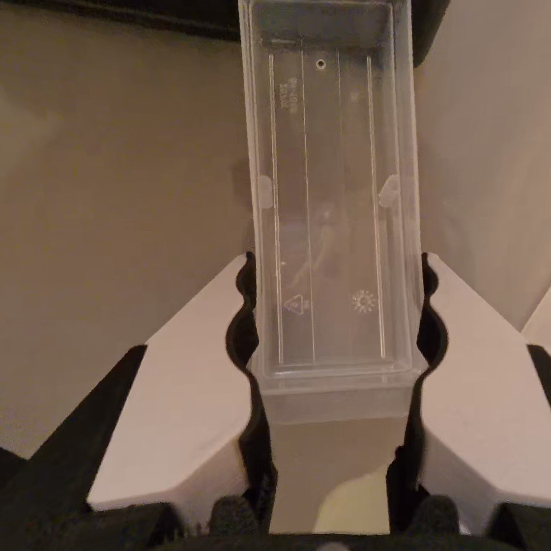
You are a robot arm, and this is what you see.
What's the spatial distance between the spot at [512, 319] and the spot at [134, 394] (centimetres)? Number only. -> 17.3
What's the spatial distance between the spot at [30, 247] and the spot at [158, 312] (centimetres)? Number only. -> 6.8
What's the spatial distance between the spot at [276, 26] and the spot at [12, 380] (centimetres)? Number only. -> 20.4
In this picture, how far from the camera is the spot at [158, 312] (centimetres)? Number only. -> 20.5
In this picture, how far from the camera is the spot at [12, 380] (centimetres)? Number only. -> 21.7
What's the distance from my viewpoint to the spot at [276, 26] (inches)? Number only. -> 6.2
